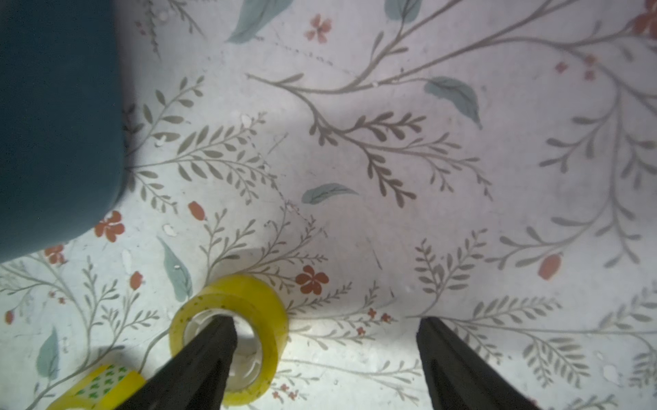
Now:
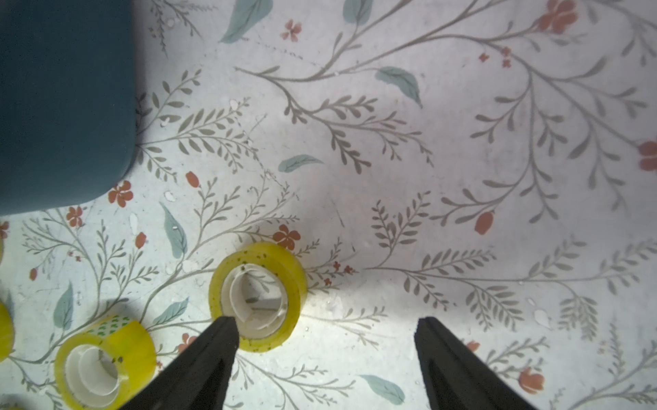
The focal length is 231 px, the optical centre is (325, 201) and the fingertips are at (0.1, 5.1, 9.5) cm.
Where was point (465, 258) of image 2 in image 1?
[525, 306]
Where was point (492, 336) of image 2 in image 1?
[552, 393]
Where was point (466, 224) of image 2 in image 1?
[528, 268]
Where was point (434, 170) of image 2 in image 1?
[493, 204]
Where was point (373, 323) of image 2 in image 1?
[413, 377]
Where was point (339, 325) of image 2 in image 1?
[374, 379]
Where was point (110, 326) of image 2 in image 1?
[103, 383]
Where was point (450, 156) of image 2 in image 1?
[513, 189]
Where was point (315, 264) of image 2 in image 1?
[346, 311]
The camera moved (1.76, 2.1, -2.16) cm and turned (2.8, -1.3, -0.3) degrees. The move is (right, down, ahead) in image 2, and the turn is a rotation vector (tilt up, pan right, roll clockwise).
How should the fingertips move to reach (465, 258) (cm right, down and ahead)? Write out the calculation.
Same point in image 1: (525, 306)
Lens distortion: small
With the camera's turn undone = (525, 306) rotated by (-2.8, 1.3, 0.3) degrees = (539, 323)
Shift in x = 539 - 465 = 74 px
Pixels from centre = 539 - 325 = 214 px
Depth = (focal length * move right - pixels from centre * move ahead) / shift = (231 * 1.76 - 214 * (-2.16)) / 74 = (406.56 - (-462.24)) / 74 = 868.8 / 74 = 11.7 cm
Right of the camera: about 7.1 cm
Down from the camera: about 2.7 cm
From the fingertips = (right, down, depth) - fingertips = (7.1, 2.7, 11.7) - (0.1, 5.1, 9.5) = (7.0, -2.4, 2.2) cm
Would the fingertips close on that exact spot? no
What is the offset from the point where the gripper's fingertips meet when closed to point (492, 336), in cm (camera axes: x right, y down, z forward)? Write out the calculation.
Same point in image 1: (552, 393)
Lens distortion: small
With the camera's turn undone = (552, 393) rotated by (-2.8, 1.3, 0.3) degrees = (572, 419)
Shift in y = 419 - 336 = 83 px
Pixels from centre = 419 - 201 = 218 px
Depth = (focal length * move down - pixels from centre * move ahead) / shift = (231 * 2.1 - 218 * (-2.16)) / 83 = (485.1 - (-470.88)) / 83 = 955.98 / 83 = 11.5 cm
Right of the camera: about 8.4 cm
Down from the camera: about 6.3 cm
From the fingertips = (right, down, depth) - fingertips = (8.4, 6.3, 11.5) - (0.1, 5.1, 9.5) = (8.3, 1.2, 2.0) cm
Would the fingertips close on that exact spot? no
